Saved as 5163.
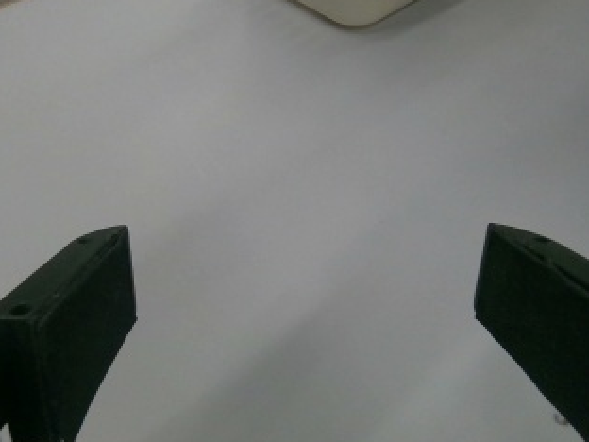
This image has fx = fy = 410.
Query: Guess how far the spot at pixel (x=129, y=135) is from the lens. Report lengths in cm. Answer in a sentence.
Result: From the viewpoint of this photo, the spot at pixel (x=129, y=135) is 22.5 centimeters away.
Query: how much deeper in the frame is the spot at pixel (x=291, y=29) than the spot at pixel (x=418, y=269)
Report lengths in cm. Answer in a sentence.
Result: The depth of the spot at pixel (x=291, y=29) exceeds that of the spot at pixel (x=418, y=269) by 10.8 centimeters.
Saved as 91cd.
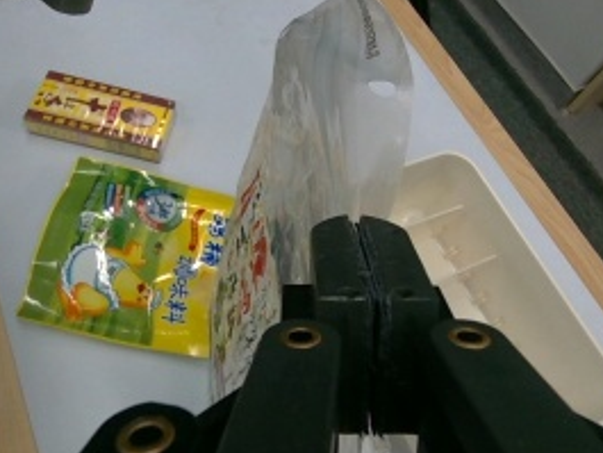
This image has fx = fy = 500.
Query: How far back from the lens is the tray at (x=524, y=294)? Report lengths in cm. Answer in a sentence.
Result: The tray at (x=524, y=294) appears at a camera distance of 40.2 centimeters.
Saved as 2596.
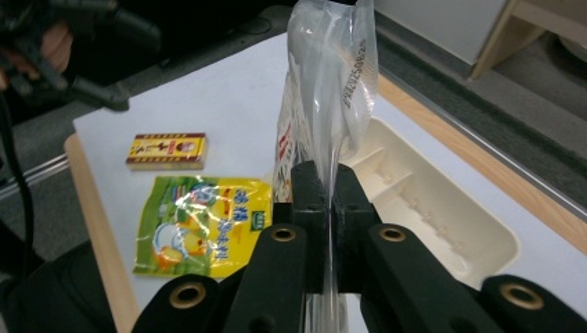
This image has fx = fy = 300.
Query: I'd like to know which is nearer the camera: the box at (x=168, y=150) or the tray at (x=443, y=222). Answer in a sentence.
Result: In the comparison between the box at (x=168, y=150) and the tray at (x=443, y=222), the closer to the camera is the tray.
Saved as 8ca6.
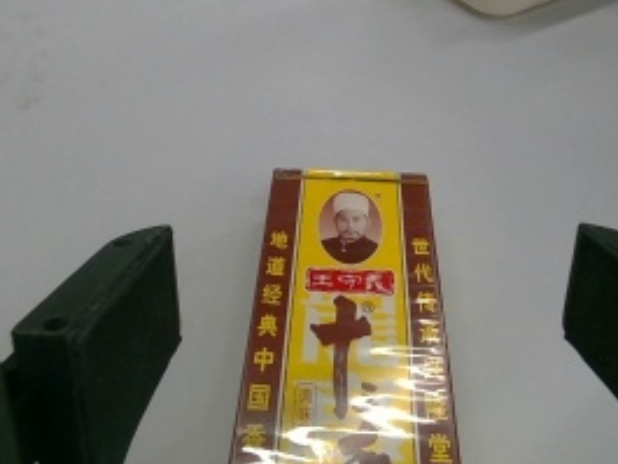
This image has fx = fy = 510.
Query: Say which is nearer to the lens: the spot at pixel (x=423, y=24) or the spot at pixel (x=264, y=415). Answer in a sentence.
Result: Checking the spot at pixel (x=423, y=24) against the spot at pixel (x=264, y=415), the one with less depth is the spot at pixel (x=264, y=415).
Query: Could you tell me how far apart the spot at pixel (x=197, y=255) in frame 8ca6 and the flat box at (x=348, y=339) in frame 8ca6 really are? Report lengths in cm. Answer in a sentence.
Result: The flat box at (x=348, y=339) in frame 8ca6 lies at a distance from the spot at pixel (x=197, y=255) in frame 8ca6 of about 7.6 centimeters.
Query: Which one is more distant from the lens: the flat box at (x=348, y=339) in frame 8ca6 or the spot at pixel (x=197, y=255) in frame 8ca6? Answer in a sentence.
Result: Between the flat box at (x=348, y=339) in frame 8ca6 and the spot at pixel (x=197, y=255) in frame 8ca6, the object deeper in the scene is the spot at pixel (x=197, y=255) in frame 8ca6.
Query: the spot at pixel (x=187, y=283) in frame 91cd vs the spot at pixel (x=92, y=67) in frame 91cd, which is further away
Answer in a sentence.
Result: Comparing the spot at pixel (x=187, y=283) in frame 91cd with the spot at pixel (x=92, y=67) in frame 91cd, the object at greater depth is the spot at pixel (x=92, y=67) in frame 91cd.
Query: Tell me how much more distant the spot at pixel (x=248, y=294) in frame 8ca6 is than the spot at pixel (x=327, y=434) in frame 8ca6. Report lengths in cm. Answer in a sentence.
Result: Depth-wise, the spot at pixel (x=248, y=294) in frame 8ca6 exceeds the spot at pixel (x=327, y=434) in frame 8ca6 by 5.4 centimeters.
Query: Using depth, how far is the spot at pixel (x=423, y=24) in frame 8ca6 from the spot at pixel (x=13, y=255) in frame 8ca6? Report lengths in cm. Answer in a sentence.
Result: Measured point to point, the spot at pixel (x=423, y=24) in frame 8ca6 and the spot at pixel (x=13, y=255) in frame 8ca6 are 25.1 centimeters apart.
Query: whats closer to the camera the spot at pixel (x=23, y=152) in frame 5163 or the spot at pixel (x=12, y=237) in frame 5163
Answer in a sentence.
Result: Looking at the spot at pixel (x=23, y=152) in frame 5163 and the spot at pixel (x=12, y=237) in frame 5163, the camera sits closer to the spot at pixel (x=12, y=237) in frame 5163.
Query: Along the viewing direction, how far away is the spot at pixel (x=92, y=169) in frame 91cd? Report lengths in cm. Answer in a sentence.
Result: The spot at pixel (x=92, y=169) in frame 91cd is at a depth of 42.3 centimeters.
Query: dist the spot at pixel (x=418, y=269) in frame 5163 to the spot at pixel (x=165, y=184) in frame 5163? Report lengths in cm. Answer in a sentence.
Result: distance from the spot at pixel (x=418, y=269) in frame 5163 to the spot at pixel (x=165, y=184) in frame 5163 is roughly 12.5 centimeters
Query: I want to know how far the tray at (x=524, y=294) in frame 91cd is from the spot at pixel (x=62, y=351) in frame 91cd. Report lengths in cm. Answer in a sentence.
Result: The 3D distance between the tray at (x=524, y=294) in frame 91cd and the spot at pixel (x=62, y=351) in frame 91cd comes to 36.6 centimeters.
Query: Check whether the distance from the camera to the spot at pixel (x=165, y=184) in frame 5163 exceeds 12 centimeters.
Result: Yes.
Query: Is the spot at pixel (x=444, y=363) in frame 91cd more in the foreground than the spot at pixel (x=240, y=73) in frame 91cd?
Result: Yes.
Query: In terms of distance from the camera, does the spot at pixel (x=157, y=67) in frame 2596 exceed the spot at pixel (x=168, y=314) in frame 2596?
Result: Yes.
